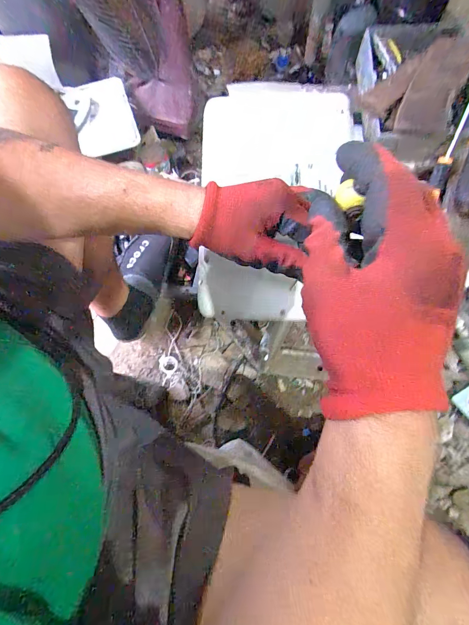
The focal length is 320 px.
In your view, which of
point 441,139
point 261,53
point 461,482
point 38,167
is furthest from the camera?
point 261,53

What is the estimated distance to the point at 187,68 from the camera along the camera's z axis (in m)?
0.880

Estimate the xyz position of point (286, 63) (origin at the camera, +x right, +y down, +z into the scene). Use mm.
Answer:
(189, -896, 1140)

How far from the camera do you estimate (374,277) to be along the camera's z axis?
0.161 m

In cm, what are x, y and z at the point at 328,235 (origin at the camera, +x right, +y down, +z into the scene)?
(5.6, -4.6, 18.8)

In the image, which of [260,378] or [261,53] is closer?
[260,378]

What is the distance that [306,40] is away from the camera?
1038 millimetres

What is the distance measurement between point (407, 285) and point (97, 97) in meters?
0.974

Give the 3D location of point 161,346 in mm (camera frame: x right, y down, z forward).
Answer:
(-183, 85, 789)

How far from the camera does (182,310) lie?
76.3 cm

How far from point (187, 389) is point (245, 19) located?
1.357m

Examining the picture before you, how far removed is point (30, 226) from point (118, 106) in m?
0.711

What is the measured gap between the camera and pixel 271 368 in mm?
747

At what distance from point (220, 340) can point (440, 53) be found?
0.648 m

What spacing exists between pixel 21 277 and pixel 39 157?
135mm

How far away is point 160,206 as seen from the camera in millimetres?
283

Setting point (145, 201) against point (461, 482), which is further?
point (461, 482)

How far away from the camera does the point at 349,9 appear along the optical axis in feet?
2.873

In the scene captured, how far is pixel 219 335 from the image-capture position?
0.795 metres

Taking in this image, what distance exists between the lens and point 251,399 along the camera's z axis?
2.453 feet

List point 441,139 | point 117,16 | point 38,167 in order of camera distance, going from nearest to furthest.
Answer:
point 38,167
point 441,139
point 117,16

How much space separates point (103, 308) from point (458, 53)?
0.673 meters

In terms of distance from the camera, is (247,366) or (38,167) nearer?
(38,167)
